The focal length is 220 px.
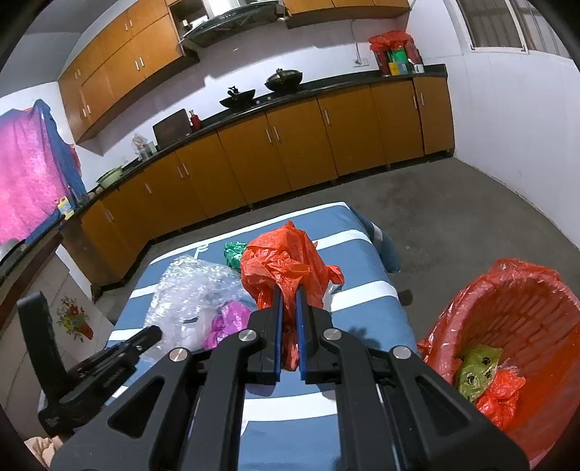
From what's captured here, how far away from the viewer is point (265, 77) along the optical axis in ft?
5.469

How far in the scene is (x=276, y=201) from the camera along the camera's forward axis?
1.828 m

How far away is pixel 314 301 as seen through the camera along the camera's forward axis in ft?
0.423

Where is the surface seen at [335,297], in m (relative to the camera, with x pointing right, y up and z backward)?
(0.061, -0.083, -0.288)

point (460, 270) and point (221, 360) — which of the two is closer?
point (221, 360)

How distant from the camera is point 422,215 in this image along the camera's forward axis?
3.671 ft

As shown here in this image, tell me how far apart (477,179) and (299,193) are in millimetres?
1468

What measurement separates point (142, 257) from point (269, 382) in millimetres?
2265

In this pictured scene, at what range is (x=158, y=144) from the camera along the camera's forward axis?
1865 mm

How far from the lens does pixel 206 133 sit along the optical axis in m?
1.448

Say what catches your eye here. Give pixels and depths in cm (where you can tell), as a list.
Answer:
- orange bag [286, 265]: 12.4 cm
- bin [526, 326]

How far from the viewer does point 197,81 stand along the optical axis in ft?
5.354

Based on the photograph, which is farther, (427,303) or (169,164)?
(169,164)

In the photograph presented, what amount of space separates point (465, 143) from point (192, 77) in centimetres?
254.1

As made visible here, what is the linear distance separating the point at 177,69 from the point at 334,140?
1.605m

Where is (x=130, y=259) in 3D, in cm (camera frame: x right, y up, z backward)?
(-143.9, -22.2, -163.4)

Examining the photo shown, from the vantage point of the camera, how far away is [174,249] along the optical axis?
1.744 metres

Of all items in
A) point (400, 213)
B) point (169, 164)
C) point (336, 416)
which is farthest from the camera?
point (169, 164)
